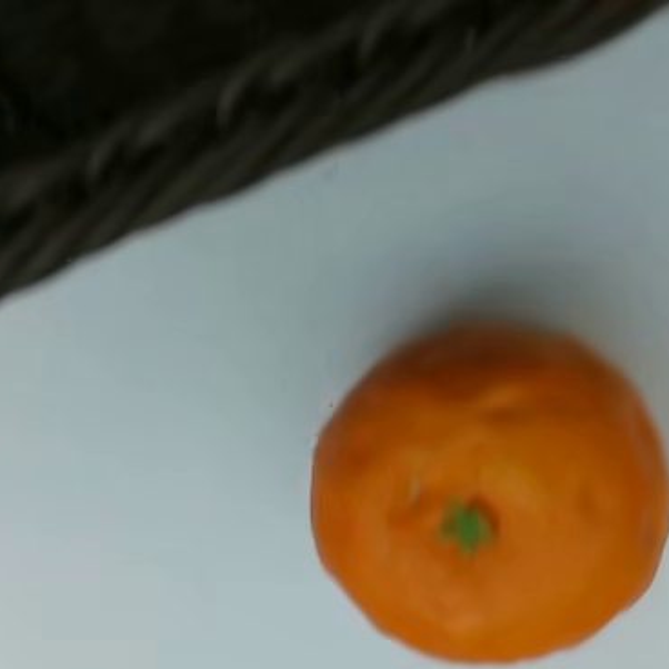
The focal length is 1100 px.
The breadth of the orange mandarin at pixel (489, 491) is about 7 cm.
The camera's distance to the orange mandarin at pixel (489, 491) comes out to 20 cm.
